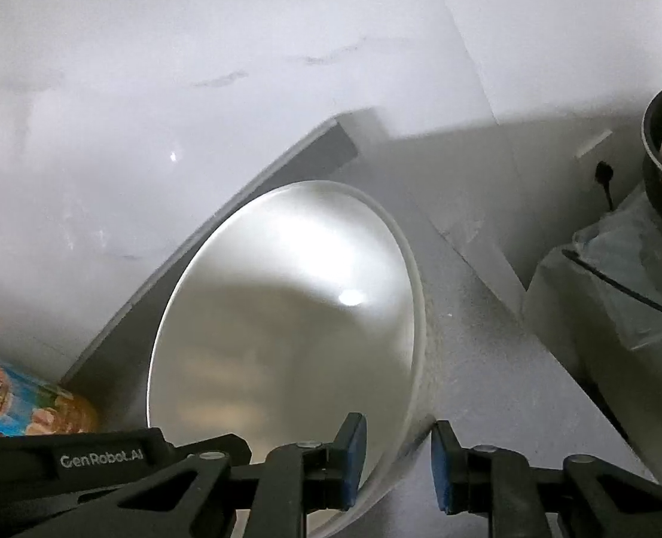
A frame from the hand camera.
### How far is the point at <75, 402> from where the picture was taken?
Around 17.4 inches.

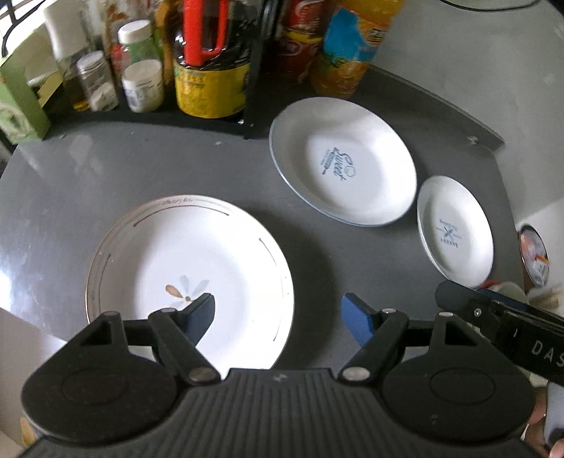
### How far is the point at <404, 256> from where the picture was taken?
Around 12.3 inches.

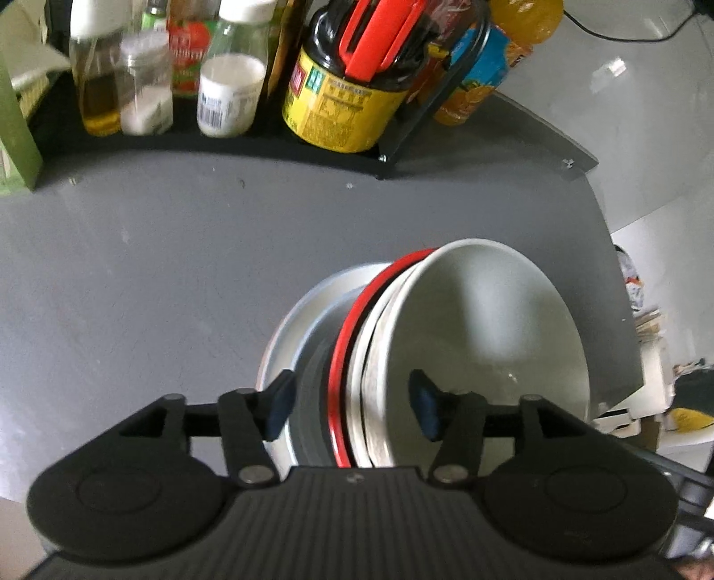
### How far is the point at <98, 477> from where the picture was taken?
Around 1.8 inches.

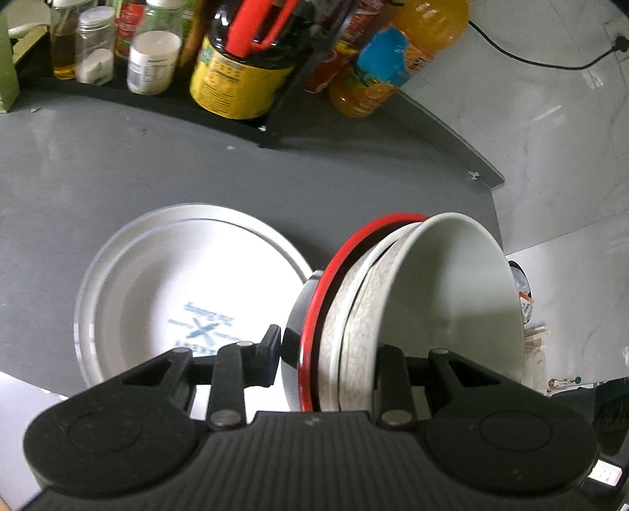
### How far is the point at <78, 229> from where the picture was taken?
Around 7.8 inches.

